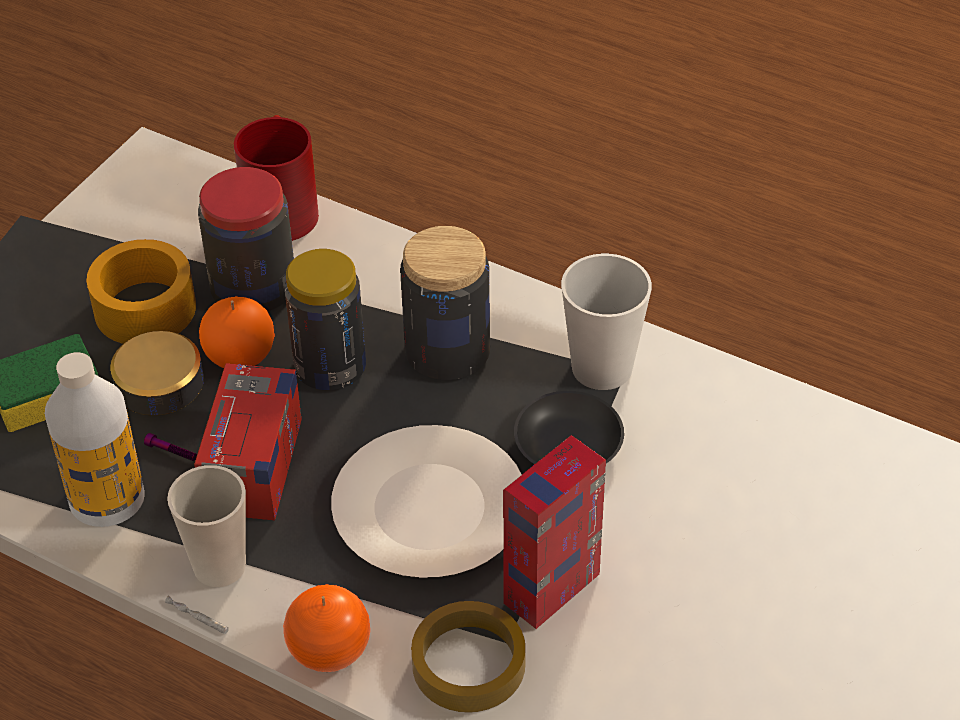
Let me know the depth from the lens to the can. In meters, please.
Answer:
roughly 1.78 m
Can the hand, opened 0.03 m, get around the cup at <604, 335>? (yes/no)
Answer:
no
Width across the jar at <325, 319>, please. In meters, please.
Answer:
roughly 0.07 m
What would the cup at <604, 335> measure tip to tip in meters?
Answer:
roughly 0.13 m
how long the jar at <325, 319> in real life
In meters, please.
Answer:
roughly 0.14 m
